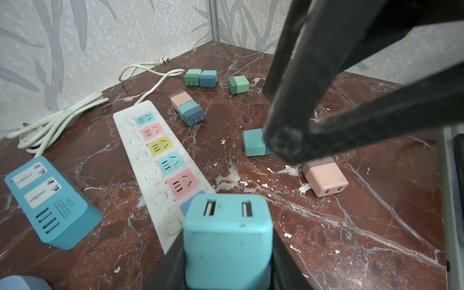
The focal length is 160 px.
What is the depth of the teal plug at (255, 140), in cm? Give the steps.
Actual span ≈ 4.5 cm
Opposite edges: (254, 129), (258, 155)
Span in pixels = √((258 − 254)² + (155 − 129)²) = 26 px
Depth = focal length × actual span ÷ span in pixels = 160 × 4.5 ÷ 26 = 27.7 cm
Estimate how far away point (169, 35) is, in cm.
58.2
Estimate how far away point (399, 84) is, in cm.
41.5
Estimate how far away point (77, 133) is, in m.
0.345
